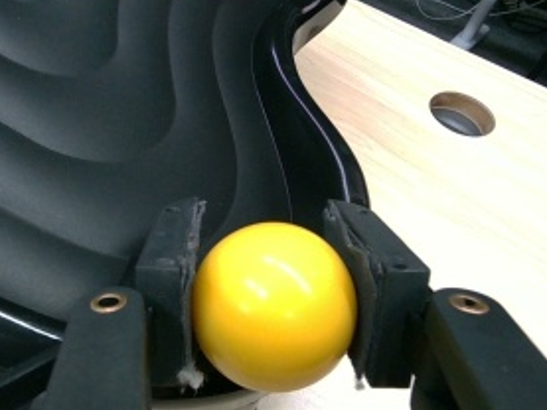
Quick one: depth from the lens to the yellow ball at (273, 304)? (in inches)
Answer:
3.0 in
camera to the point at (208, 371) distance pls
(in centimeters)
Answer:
8.6 cm
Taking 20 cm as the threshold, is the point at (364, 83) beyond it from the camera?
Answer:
yep
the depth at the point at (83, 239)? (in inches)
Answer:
3.9 in
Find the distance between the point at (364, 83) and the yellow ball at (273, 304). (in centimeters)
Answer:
30.3 cm
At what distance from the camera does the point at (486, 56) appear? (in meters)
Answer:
1.543 m
